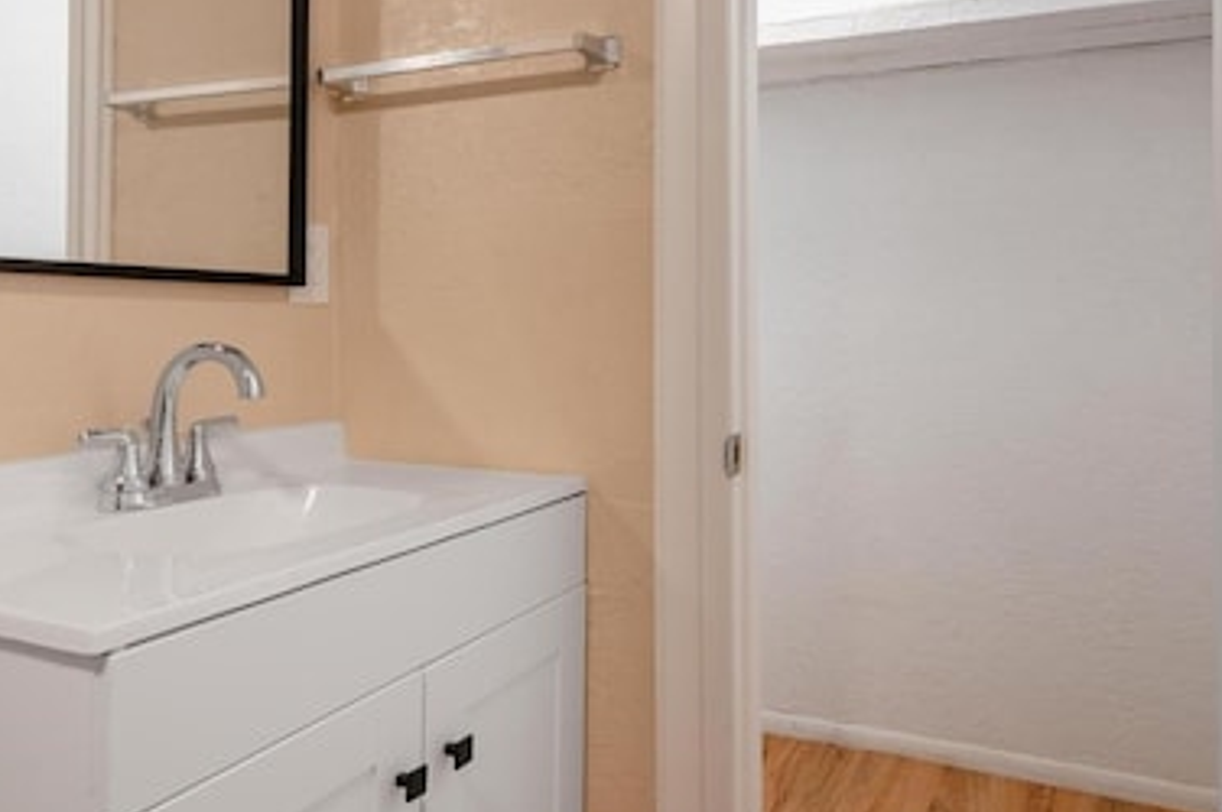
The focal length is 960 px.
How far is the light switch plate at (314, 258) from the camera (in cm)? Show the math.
Opposite edges: (311, 223), (310, 304)
Real size ≈ 14.5 cm
Size in the image = √((311 − 310)² + (304 − 223)²) = 81 px
Depth = focal length × real size / size in the image = 960 × 14.5 / 81 = 171.9 cm
